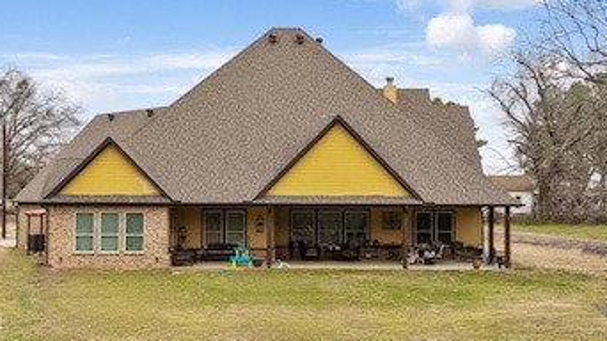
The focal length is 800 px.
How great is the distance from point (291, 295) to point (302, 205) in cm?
620

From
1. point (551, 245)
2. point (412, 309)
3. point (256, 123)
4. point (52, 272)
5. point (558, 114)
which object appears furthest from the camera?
point (558, 114)

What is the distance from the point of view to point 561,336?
1702 cm

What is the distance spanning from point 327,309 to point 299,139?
11.8m

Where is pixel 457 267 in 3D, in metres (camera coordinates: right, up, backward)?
(5.48, -3.45, -28.49)

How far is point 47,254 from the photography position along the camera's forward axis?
92.0 feet

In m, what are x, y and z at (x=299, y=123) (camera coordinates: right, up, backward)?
(-0.18, 1.88, -31.95)

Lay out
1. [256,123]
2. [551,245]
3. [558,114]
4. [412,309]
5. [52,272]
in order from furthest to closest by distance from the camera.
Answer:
[558,114], [551,245], [256,123], [52,272], [412,309]

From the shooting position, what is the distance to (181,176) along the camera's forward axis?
29697 mm

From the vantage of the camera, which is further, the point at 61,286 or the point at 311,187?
the point at 311,187

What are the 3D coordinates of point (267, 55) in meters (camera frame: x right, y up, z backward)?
(-1.58, 4.97, -34.68)

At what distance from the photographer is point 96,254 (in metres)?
27.9

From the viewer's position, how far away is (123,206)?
2790 centimetres

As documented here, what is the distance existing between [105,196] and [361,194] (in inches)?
355

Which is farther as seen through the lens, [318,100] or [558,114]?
[558,114]

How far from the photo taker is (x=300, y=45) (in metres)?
35.1

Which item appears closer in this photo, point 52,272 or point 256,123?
point 52,272

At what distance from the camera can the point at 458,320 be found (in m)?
19.0

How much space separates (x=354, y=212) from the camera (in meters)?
30.4

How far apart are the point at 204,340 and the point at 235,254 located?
12.2 metres

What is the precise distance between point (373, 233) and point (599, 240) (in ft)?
63.2

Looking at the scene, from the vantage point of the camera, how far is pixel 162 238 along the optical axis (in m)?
28.0

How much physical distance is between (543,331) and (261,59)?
2022 centimetres
